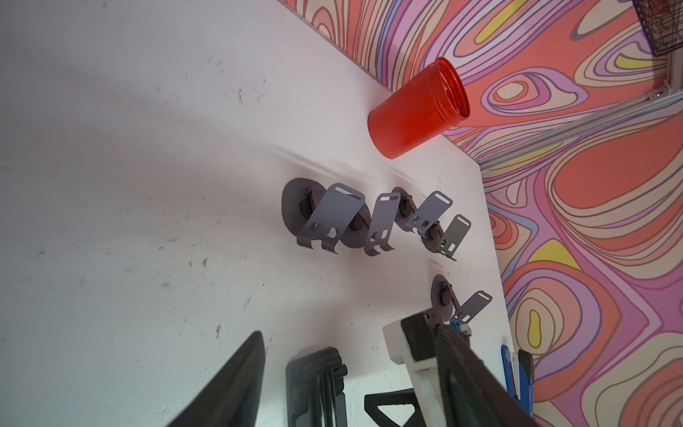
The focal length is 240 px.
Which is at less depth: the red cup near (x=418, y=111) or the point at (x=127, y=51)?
the point at (x=127, y=51)

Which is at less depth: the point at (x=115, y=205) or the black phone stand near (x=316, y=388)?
the point at (x=115, y=205)

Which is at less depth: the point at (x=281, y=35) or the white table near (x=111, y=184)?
the white table near (x=111, y=184)

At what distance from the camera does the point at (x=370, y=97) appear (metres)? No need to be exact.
0.51 m

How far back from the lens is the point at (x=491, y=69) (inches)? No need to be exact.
22 in

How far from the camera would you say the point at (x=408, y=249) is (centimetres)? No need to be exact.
46 cm

